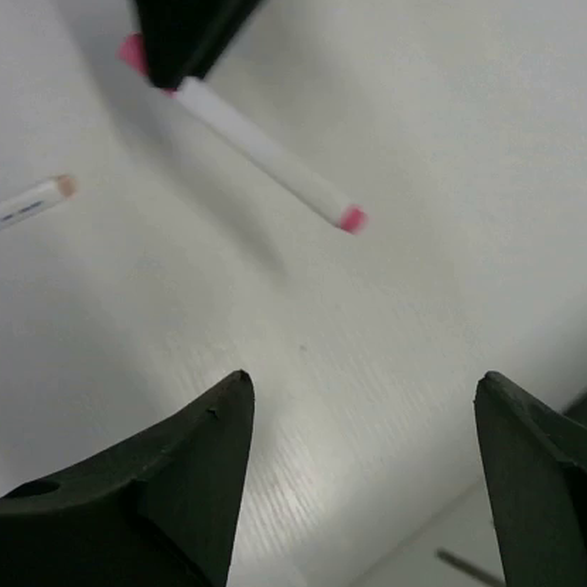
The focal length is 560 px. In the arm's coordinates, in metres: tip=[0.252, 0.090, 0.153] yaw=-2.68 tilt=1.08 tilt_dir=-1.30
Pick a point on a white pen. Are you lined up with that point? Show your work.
White pen: pixel (54, 190)
Where the gripper would land, going straight down: (261, 404)
Offset right in the picture: about -0.112 m
Offset up in the picture: about 0.110 m
Picture right, in the arm's axes = (cos(yaw), sin(yaw)) = (cos(-2.68), sin(-2.68)) = (-0.895, -0.445)
Picture up, in the arm's axes = (-sin(yaw), cos(yaw)) = (0.445, -0.895)
Move = offset right * picture right + offset up * picture up = -0.112 * (-0.895, -0.445) + 0.110 * (0.445, -0.895) = (0.149, -0.049) m
Goal = tip + move = (0.252, 0.090) + (0.149, -0.049) = (0.401, 0.041) m
Length of the move = sqrt(0.149^2 + (-0.049)^2) = 0.157 m
Lined up (within 0.02 m)? 0.157 >= 0.02, so no
